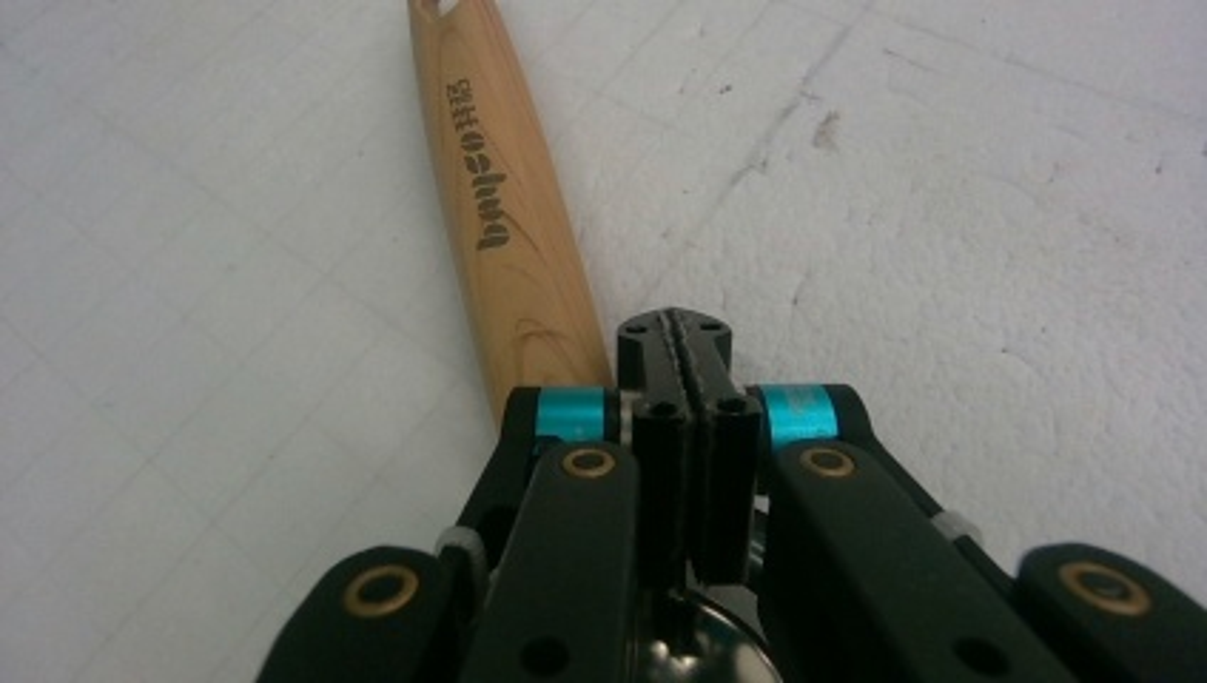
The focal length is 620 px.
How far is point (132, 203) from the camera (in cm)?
14.2
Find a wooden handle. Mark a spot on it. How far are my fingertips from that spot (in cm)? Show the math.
Where the fingertips would meet: pixel (651, 376), depth: about 11.2 cm
Wooden handle: pixel (525, 291), depth: about 10.5 cm
Forward = object depth - fingertip depth = 10.5 - 11.2 = -0.7 cm
Right of the fingertips: about -2.2 cm
Down from the fingertips: about -1.5 cm
Distance = sqrt(forward^2 + right^2 + down^2) = sqrt((-0.7)^2 + (-2.2)^2 + (-1.5)^2) = 2.8 cm
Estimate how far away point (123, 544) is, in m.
0.110
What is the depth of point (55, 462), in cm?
11.7
